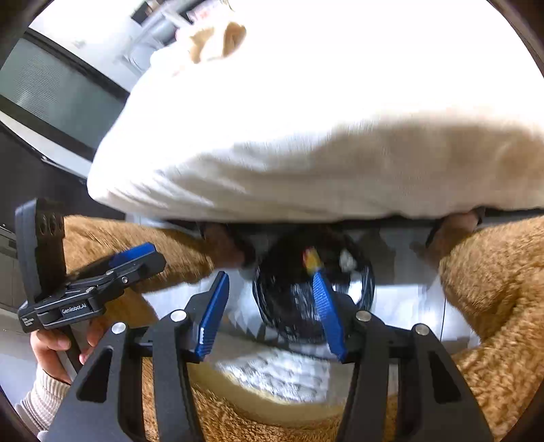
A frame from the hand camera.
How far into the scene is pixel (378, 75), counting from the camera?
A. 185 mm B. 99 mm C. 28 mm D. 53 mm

B.

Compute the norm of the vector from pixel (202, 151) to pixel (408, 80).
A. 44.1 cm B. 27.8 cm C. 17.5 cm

C.

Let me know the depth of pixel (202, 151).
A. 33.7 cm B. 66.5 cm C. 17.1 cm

C.

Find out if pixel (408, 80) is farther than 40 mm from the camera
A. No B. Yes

B.

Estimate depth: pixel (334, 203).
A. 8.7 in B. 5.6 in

A.

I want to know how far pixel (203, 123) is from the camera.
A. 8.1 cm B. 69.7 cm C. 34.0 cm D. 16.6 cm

D.

